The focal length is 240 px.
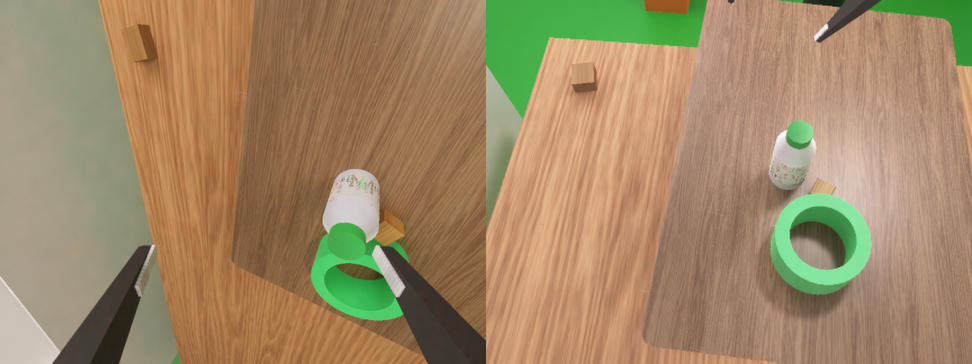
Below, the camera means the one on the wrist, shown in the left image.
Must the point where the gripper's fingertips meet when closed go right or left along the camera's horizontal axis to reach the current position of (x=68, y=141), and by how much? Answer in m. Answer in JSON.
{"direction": "left", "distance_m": 0.349}

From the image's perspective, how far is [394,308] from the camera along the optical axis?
27.3 cm

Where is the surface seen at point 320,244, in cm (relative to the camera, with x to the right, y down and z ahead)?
(10.4, 8.4, 32.1)

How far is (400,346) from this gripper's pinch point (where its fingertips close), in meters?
0.407

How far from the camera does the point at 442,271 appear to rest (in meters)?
0.277

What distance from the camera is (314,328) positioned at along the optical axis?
43.5 cm

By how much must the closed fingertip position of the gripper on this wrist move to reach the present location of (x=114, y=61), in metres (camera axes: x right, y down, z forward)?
(-0.199, -0.208, 0.245)

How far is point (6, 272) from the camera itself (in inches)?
16.92

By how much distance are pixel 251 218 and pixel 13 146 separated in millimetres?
404

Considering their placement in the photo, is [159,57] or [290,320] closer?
[159,57]

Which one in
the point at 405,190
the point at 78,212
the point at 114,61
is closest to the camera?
the point at 405,190

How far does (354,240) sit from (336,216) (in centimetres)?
2.6

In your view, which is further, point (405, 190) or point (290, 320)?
point (290, 320)

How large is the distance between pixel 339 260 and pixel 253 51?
0.253m

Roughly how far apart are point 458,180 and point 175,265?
0.528 meters

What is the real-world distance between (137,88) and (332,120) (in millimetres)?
283

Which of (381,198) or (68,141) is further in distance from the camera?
(68,141)

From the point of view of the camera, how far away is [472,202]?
0.762ft

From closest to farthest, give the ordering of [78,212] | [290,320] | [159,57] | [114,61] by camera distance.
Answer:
[159,57] → [114,61] → [290,320] → [78,212]

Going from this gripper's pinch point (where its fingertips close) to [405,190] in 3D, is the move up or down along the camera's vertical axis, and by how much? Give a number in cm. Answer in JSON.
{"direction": "up", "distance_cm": 2.1}

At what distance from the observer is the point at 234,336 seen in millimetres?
591

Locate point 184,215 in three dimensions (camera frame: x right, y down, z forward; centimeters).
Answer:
(-10.9, 6.4, 45.1)

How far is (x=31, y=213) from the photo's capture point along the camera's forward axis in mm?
441

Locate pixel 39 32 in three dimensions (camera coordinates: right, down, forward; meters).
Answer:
(-0.325, -0.239, 0.381)

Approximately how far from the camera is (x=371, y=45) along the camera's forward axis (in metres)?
0.211

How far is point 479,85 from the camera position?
0.192 m

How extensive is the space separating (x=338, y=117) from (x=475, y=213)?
0.162 meters
